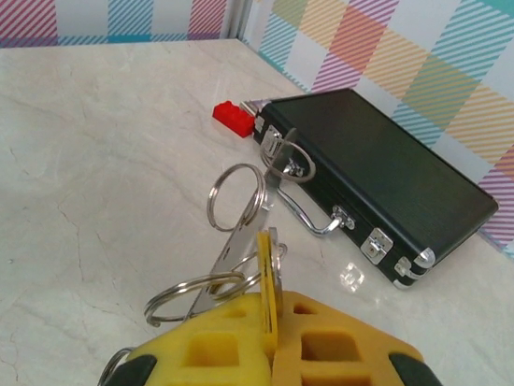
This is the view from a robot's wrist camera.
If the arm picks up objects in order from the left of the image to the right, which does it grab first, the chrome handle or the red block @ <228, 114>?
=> the red block
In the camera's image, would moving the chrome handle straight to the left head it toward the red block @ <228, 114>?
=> yes
